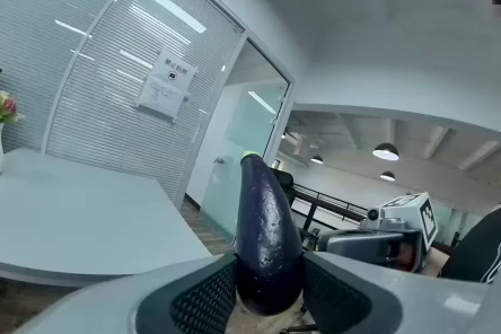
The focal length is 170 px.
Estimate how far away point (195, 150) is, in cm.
145.7
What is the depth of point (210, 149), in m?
2.843
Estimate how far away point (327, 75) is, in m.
2.133
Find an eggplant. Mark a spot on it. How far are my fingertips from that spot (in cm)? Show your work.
Where the fingertips would meet: pixel (285, 249), depth ≈ 11.0 cm
Eggplant: pixel (266, 234), depth ≈ 9.6 cm
Ahead = object depth - fingertip depth = 9.6 - 11.0 = -1.4 cm
Right of the fingertips ≈ -1.2 cm
Down from the fingertips ≈ -1.7 cm
Total distance = sqrt(ahead^2 + right^2 + down^2) = sqrt((-1.4)^2 + (-1.2)^2 + (-1.7)^2) = 2.5 cm
